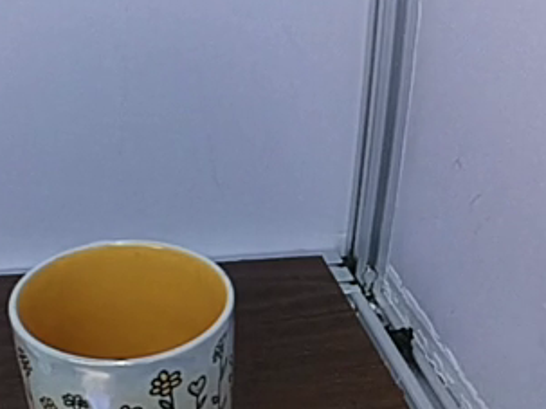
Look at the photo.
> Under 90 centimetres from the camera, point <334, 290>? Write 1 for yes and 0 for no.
1
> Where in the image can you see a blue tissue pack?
not found
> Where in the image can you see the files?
not found
